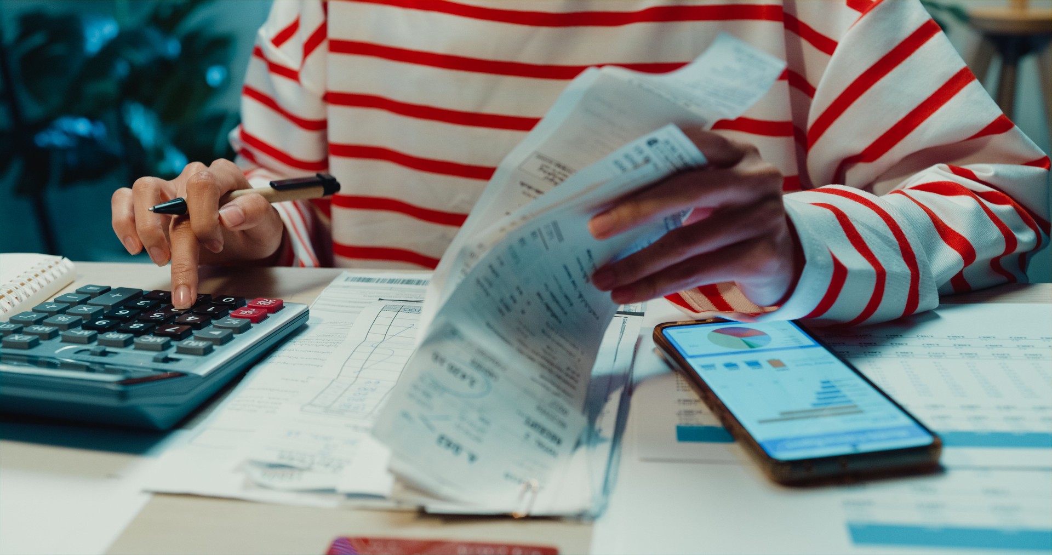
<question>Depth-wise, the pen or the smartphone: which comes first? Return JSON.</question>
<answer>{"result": "smartphone"}</answer>
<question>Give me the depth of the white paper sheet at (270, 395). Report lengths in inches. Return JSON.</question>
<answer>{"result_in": 17.3}</answer>
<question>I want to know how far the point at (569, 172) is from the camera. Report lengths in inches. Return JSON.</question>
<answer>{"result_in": 14.6}</answer>
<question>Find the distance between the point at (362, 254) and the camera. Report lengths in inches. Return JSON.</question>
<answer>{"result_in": 30.9}</answer>
